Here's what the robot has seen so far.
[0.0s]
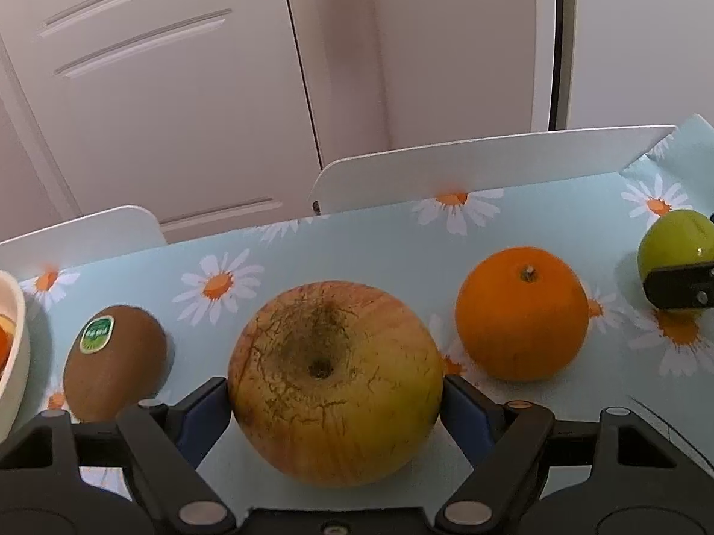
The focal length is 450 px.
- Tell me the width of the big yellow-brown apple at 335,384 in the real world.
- 66 millimeters
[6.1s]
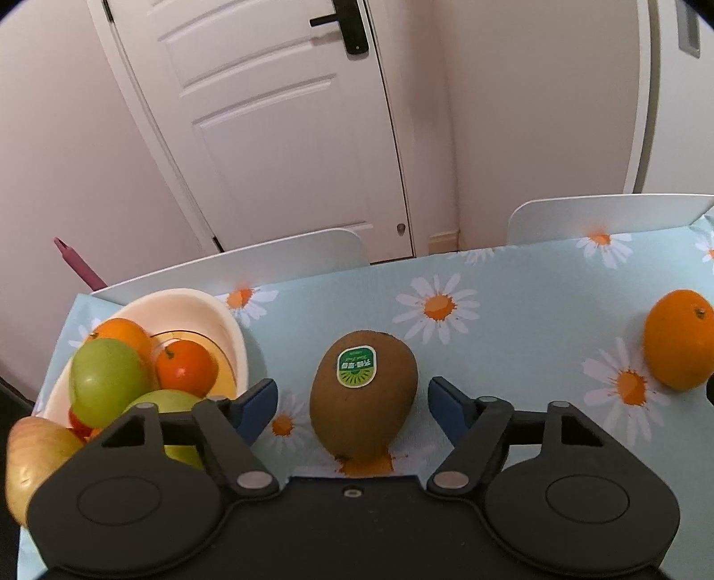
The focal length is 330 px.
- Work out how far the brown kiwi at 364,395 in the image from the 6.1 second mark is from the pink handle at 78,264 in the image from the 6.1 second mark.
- 440 millimeters
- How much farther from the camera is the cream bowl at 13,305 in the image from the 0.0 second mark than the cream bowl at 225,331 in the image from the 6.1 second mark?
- 43 millimeters
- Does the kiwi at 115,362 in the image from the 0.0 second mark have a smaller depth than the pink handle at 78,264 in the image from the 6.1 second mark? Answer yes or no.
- Yes
